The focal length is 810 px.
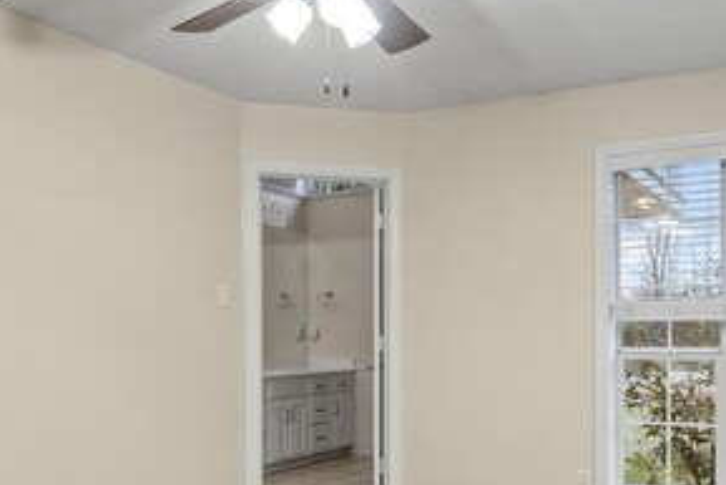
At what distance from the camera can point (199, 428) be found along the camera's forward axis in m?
4.36

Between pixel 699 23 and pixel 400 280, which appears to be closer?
pixel 699 23

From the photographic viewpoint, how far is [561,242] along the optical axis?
4.50m

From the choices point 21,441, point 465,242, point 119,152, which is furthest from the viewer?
point 465,242

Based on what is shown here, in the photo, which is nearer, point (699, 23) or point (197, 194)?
point (699, 23)

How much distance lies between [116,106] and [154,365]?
1.30 metres

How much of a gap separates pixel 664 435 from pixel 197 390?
100 inches

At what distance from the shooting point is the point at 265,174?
490 centimetres

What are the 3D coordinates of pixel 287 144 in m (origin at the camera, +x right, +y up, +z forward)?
(-0.44, 0.56, 4.90)

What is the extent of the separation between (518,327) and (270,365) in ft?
11.8

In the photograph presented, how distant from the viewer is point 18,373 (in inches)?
136

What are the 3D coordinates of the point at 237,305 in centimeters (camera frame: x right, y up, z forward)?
(-73, -38, 471)

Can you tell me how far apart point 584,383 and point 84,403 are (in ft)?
8.50

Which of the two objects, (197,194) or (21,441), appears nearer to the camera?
(21,441)

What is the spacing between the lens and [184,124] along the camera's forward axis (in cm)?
446

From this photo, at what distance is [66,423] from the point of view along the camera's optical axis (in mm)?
3647

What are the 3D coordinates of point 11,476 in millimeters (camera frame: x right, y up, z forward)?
(-1511, -1009, 3389)

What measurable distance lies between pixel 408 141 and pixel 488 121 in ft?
1.73

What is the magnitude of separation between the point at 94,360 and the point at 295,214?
438 cm

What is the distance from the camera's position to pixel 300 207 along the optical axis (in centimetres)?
814

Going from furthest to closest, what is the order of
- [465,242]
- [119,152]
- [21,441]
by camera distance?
[465,242] > [119,152] > [21,441]

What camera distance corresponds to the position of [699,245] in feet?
13.8

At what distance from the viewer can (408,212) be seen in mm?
4999
